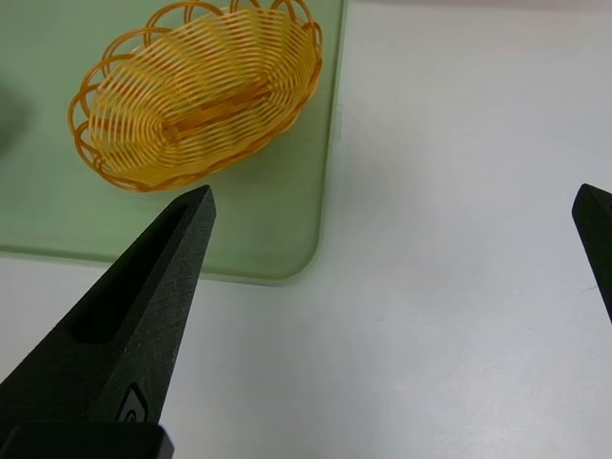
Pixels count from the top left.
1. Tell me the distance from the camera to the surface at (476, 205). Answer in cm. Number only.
33.3
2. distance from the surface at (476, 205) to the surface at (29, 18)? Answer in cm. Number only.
39.3
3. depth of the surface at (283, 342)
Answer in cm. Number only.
34.7
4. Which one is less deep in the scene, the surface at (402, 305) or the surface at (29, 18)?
surface at (402, 305)
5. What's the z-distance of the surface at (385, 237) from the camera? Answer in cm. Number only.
34.2
